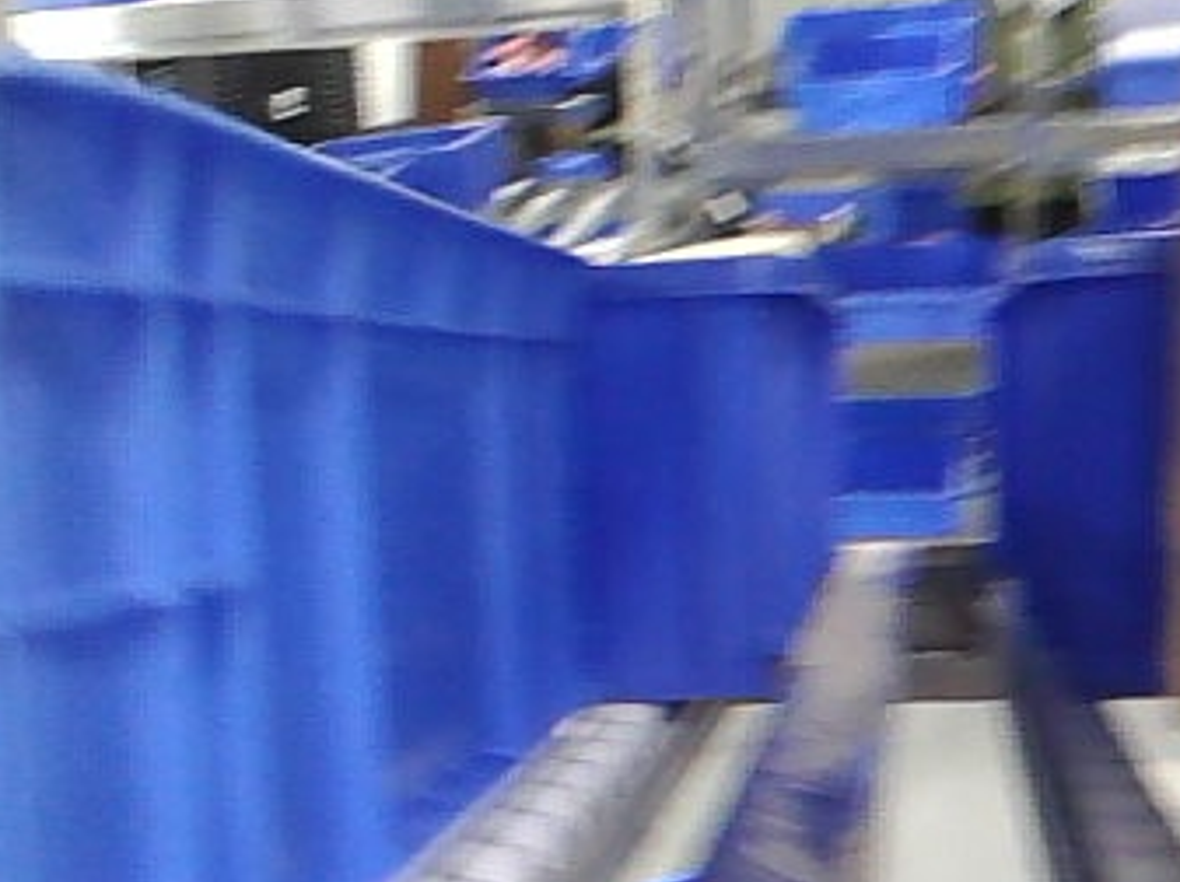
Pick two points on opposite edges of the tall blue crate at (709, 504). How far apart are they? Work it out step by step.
Real size ~ 16.8 cm
Endpoints: (709, 260), (709, 694)
Size in the image = 694 - 260 = 434 px
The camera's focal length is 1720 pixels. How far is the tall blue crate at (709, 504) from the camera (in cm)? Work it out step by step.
Depth = focal length * real size / size in the image = 1720 * 16.8 / 434 = 66.6 cm
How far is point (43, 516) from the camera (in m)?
0.256
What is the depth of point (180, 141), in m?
0.279
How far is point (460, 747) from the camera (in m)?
0.464
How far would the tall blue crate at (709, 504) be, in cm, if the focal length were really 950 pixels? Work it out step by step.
Depth = focal length * real size / size in the image = 950 * 16.8 / 434 = 36.8 cm
